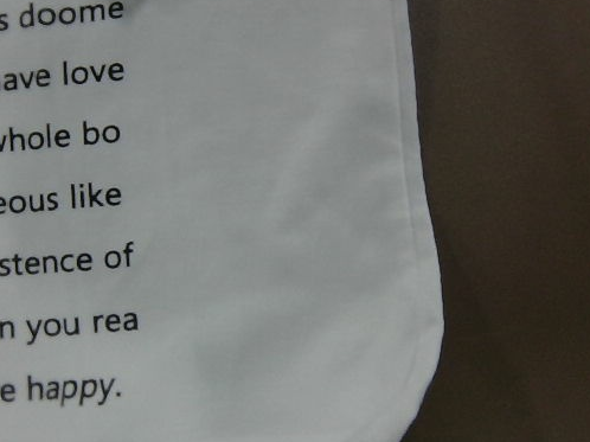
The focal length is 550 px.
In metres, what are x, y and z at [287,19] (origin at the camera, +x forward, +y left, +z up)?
(0.192, 0.003, 0.071)

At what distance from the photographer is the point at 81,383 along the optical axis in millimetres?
190

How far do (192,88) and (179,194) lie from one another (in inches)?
1.50

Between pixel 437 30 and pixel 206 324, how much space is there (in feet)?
0.426

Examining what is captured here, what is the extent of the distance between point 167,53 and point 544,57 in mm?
131

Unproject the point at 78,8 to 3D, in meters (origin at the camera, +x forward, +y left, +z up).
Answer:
(0.195, 0.078, 0.076)

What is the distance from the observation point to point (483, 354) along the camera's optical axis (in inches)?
7.34

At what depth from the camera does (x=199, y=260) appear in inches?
7.48

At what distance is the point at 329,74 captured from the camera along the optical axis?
0.624 ft

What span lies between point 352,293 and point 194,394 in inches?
2.53

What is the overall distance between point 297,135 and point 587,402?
0.132 meters

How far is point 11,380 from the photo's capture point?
19.1cm

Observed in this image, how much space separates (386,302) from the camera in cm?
18.6

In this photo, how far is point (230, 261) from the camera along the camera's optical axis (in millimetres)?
189

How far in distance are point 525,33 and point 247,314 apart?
0.136m

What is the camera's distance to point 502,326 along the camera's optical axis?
18.7 cm

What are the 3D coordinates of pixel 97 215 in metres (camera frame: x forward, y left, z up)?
(0.192, 0.069, 0.002)

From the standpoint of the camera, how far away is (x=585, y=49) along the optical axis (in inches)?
7.45
